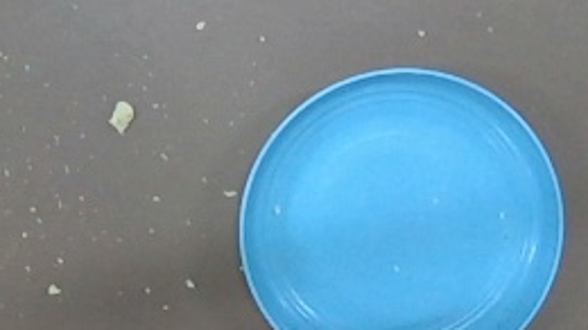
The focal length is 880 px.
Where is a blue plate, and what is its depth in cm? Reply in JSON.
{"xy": [401, 213], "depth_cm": 55.3}
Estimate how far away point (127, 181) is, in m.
0.560
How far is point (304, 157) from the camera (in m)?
0.547
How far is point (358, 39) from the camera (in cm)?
54.6
